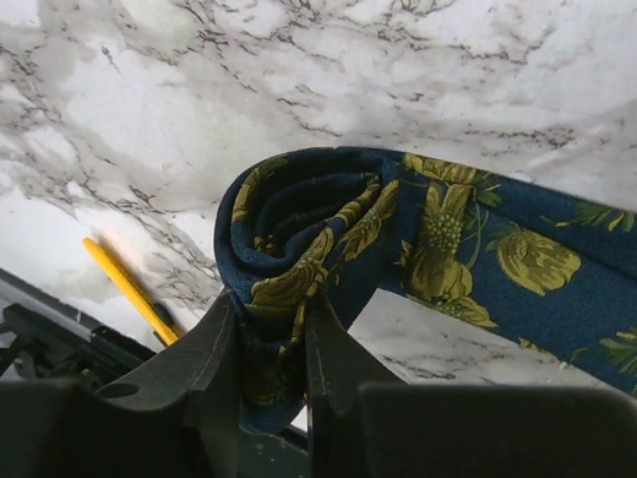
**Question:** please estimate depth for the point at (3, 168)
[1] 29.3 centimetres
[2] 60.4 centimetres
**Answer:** 1

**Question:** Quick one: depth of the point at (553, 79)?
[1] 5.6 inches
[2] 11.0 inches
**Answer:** 1

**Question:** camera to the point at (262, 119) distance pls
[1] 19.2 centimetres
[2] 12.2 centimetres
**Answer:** 1

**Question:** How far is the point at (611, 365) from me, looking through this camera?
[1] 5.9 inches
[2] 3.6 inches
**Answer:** 1

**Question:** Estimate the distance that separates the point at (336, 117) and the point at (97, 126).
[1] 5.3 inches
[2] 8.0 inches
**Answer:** 1

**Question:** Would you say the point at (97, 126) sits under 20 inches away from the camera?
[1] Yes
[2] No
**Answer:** 1

